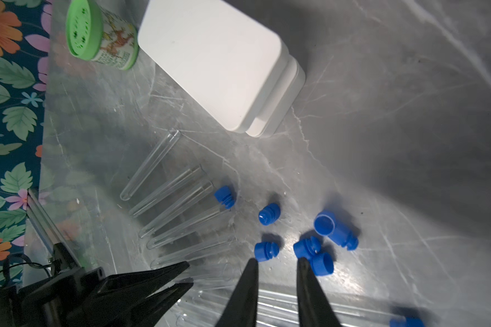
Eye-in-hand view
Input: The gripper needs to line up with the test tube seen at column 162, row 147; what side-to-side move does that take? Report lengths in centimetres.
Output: left: 14.7 centimetres
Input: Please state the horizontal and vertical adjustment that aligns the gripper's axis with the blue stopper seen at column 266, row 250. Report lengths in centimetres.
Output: left: 0.6 centimetres, down: 5.3 centimetres
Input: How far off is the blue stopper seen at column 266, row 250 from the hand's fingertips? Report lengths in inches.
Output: 3.0 inches
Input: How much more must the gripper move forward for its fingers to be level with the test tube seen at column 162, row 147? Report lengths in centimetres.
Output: 16.5 centimetres
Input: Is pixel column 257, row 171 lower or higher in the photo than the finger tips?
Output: higher
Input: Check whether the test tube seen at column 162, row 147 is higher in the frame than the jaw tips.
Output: yes
